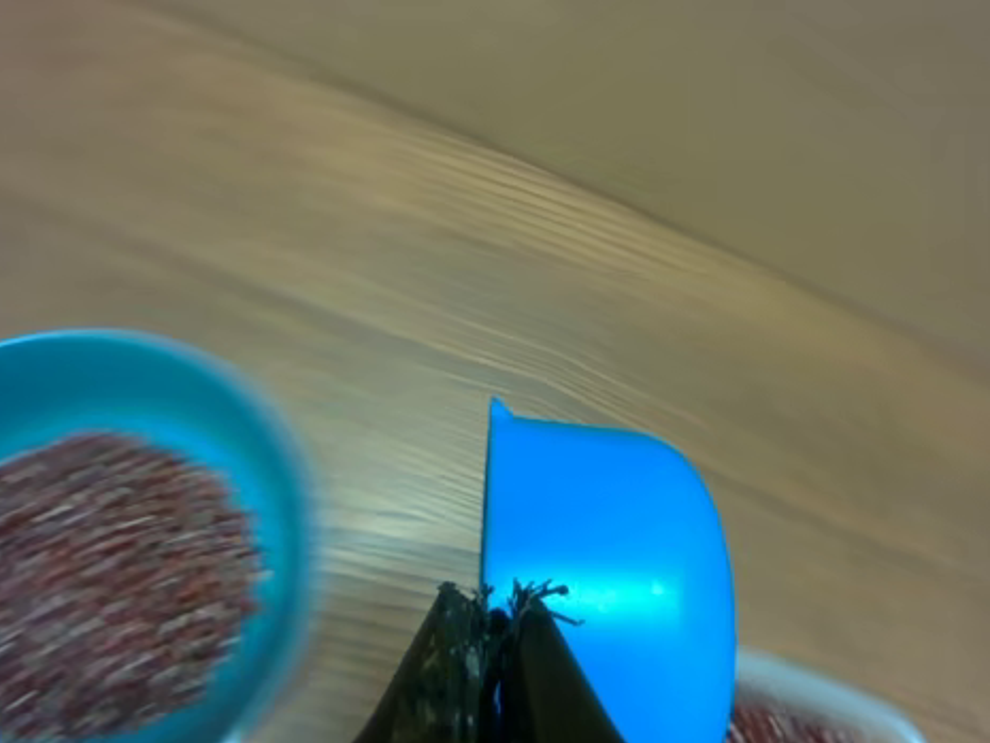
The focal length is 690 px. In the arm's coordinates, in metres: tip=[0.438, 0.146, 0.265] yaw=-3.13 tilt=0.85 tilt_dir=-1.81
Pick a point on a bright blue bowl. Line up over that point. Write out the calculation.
Bright blue bowl: pixel (37, 388)
Spot straight below the gripper: (358, 647)
Error right in the image ~ -0.139 m
Error up in the image ~ 0.093 m
Image right, in the arm's axes = (cos(yaw), sin(yaw)) = (cos(-3.13), sin(-3.13)) = (-1.000, -0.012)
Image up, in the arm's axes = (-sin(yaw), cos(yaw)) = (0.012, -1.000)
Move = error right * image right + error up * image up = -0.139 * (-1.000, -0.012) + 0.093 * (0.012, -1.000) = (0.140, -0.091) m
New position = tip + move = (0.438, 0.146) + (0.140, -0.091) = (0.578, 0.055) m
Length of the move = sqrt(0.140**2 + (-0.091)**2) = 0.167 m
Lined up already (within 0.02 m)? 0.167 >= 0.02, so no
